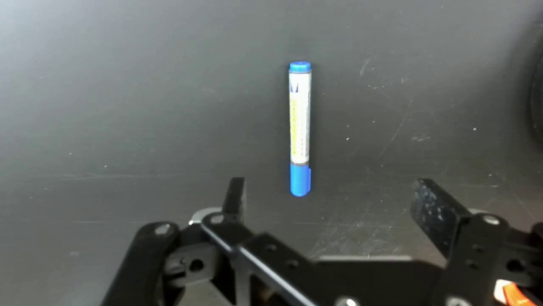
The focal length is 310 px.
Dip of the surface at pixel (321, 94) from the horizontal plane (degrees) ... 0
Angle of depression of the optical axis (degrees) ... 64
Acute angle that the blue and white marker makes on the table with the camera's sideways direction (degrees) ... 87
